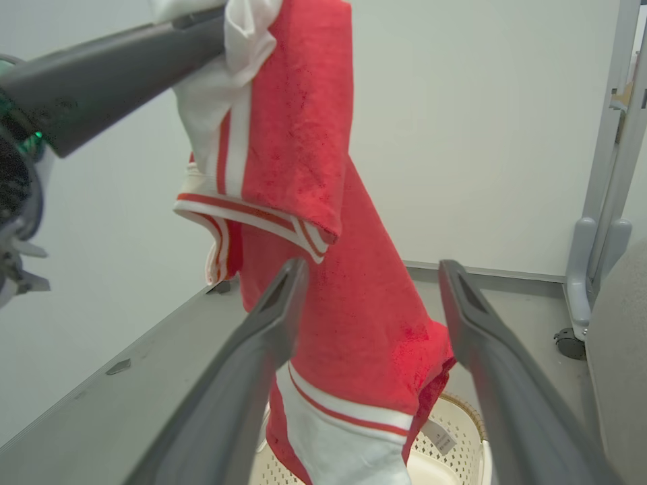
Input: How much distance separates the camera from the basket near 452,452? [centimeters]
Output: Around 46.6 cm.
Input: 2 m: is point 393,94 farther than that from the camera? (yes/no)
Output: No.
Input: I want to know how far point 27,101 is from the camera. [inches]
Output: Around 3.8 in.
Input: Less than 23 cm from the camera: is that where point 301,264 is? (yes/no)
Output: Yes.
